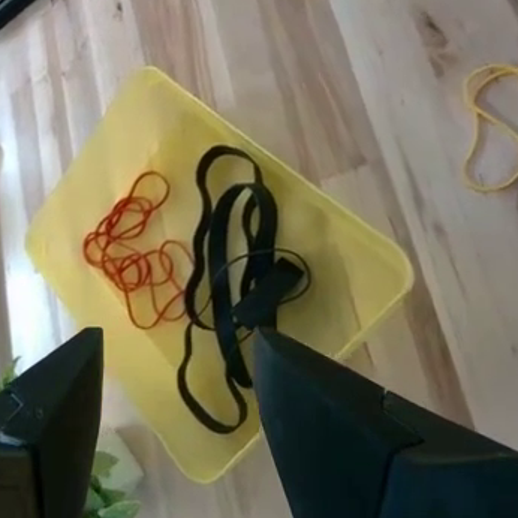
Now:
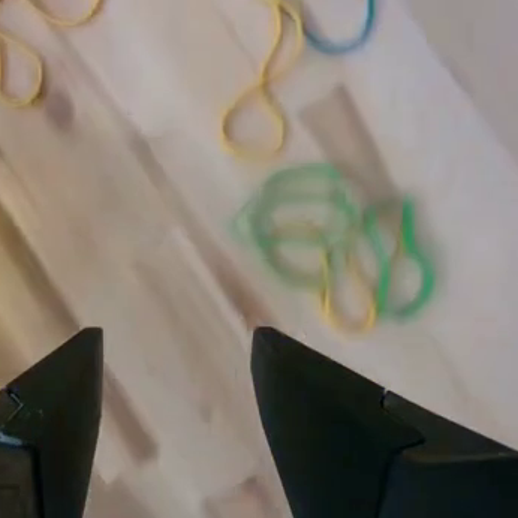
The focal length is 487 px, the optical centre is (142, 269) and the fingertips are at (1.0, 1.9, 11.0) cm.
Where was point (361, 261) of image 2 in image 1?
out of view
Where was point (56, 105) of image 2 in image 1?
out of view
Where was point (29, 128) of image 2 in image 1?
[488, 215]
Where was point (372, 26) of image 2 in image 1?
out of view
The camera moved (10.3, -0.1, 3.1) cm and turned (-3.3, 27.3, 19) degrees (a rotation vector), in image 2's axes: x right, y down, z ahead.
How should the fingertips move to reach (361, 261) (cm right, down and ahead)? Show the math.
Match in image 1: out of view, so can't triangulate
Depth by eye ~ 28.8 cm
Right of the camera = (x - centre x) * depth / focal length = (361 - 142) * 28.8 / 487 = 13.0 cm
Down from the camera = (y - centre y) * depth / focal length = (261 - 269) * 28.8 / 487 = -0.5 cm
Offset = (right, down, depth) - fingertips = (13.0, -0.5, 28.8) - (1.0, 1.9, 11.0) = (12.0, -2.4, 17.8) cm
Is that point where the fingertips would close? no
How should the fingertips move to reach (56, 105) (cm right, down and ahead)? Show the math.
Match in image 1: out of view, so can't triangulate
Depth by eye ~ 30.8 cm
Right of the camera = (x - centre x) * depth / focal length = (56 - 142) * 30.8 / 487 = -5.4 cm
Down from the camera = (y - centre y) * depth / focal length = (105 - 269) * 30.8 / 487 = -10.4 cm
Offset = (right, down, depth) - fingertips = (-5.4, -10.4, 30.8) - (1.0, 1.9, 11.0) = (-6.4, -12.3, 19.8) cm
Is that point where the fingertips would close? no
